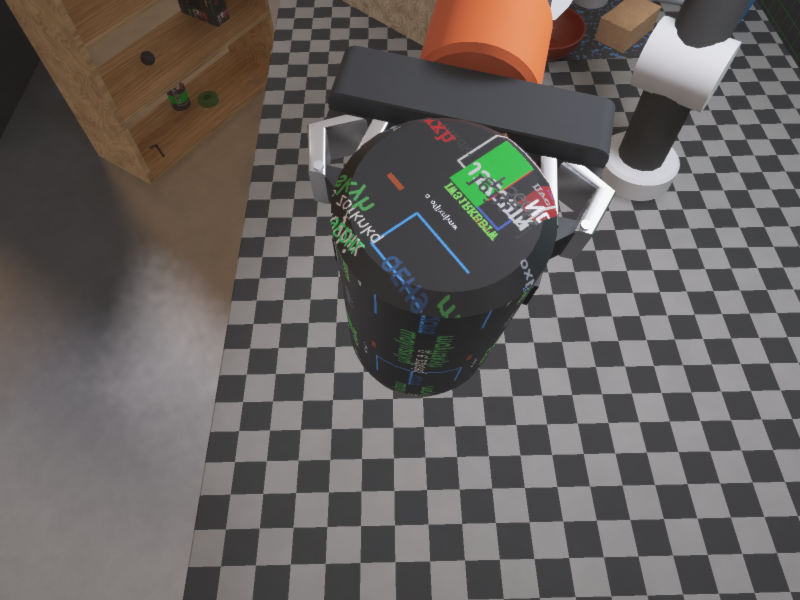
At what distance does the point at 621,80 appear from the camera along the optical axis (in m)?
0.844

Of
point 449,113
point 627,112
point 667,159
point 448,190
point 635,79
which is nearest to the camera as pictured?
point 448,190

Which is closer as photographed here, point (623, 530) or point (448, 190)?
point (448, 190)

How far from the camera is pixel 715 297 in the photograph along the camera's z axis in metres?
0.640

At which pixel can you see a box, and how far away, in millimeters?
(627, 24), 854 millimeters

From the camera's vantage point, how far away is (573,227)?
0.801 ft

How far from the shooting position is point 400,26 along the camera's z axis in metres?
0.900

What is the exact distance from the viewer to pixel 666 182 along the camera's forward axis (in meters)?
0.693

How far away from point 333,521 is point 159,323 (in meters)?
1.248

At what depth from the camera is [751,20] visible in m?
0.922

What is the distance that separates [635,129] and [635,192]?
7.7 centimetres

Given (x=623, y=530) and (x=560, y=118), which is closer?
(x=560, y=118)

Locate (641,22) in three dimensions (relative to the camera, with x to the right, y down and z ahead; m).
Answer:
(0.363, -0.417, 0.858)

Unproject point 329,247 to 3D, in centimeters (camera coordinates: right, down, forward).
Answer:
(-8.4, -6.3, 68.1)

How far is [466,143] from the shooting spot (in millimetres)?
186

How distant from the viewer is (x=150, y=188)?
186.7 centimetres

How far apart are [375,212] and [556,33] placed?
0.851m

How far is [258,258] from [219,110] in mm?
1584
